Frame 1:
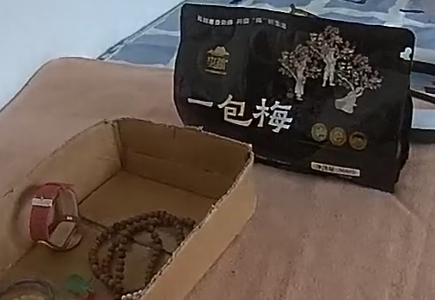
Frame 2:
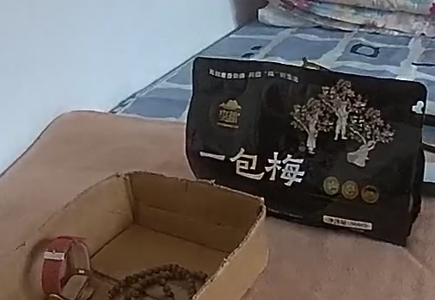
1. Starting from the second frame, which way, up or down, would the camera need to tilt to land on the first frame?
Down
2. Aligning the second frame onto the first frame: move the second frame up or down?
Up
